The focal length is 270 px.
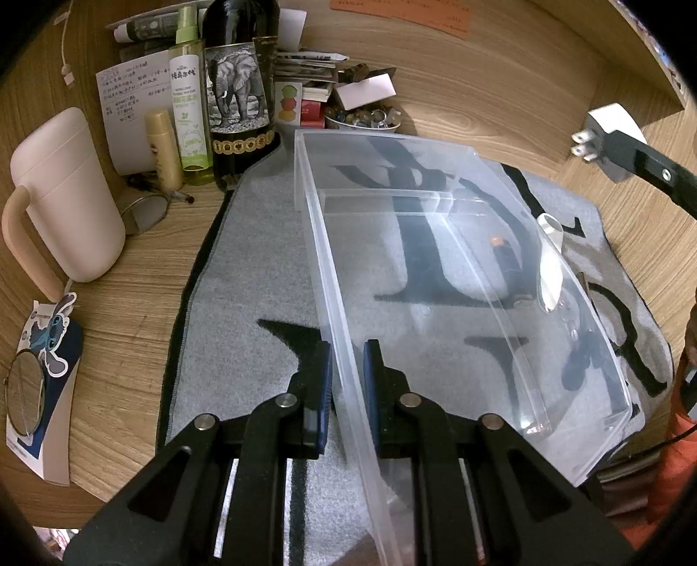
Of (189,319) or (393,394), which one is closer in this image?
(393,394)

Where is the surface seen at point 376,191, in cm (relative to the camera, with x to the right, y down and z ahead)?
(2.6, -8.3, 23.6)

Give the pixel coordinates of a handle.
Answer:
(16, 226)

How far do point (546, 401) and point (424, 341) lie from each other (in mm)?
116

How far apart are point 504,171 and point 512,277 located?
291 mm

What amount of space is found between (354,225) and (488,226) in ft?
0.388

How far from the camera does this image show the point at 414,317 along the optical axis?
18.4cm

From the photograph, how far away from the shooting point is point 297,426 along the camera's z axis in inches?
2.77

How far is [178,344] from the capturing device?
151 mm

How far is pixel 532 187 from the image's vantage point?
35.6 cm

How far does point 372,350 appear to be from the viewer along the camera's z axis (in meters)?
0.107

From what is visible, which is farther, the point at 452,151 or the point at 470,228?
the point at 470,228

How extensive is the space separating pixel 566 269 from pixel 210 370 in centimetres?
23.5

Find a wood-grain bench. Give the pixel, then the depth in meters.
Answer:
(131, 295), 0.170 meters

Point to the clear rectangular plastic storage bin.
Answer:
[436,270]

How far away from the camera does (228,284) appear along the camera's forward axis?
0.179 m

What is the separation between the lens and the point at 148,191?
252 millimetres

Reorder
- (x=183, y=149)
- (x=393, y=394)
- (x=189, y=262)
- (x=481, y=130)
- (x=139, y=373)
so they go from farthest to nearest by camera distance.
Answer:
1. (x=481, y=130)
2. (x=183, y=149)
3. (x=189, y=262)
4. (x=139, y=373)
5. (x=393, y=394)

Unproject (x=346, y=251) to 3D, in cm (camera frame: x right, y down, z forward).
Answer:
(-0.2, -2.4, 21.1)

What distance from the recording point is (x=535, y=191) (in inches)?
13.90

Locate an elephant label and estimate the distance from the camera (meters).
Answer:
(238, 95), 0.172 meters
